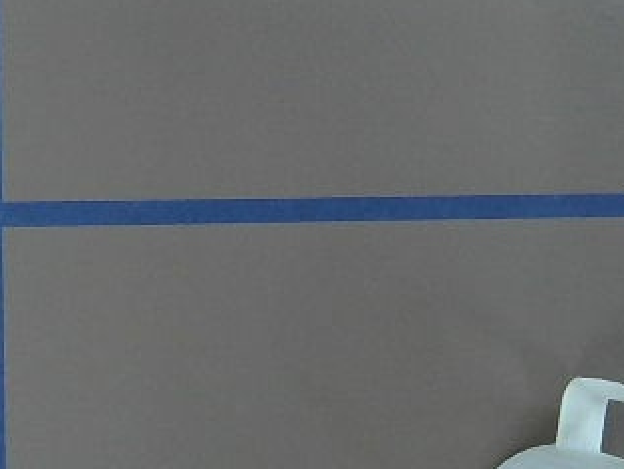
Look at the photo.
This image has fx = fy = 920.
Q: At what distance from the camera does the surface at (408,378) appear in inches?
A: Maybe 15.0 inches.
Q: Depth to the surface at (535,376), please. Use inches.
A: Roughly 15.3 inches.
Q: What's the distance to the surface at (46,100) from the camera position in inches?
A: The surface at (46,100) sits about 14.6 inches away.
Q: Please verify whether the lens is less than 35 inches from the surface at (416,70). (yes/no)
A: Yes.
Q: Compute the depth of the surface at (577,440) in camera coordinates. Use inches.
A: Its depth is about 14.6 inches.
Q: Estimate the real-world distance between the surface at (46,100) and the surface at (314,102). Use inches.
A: Close to 4.3 inches.
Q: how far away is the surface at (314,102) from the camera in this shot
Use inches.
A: 15.1 inches.
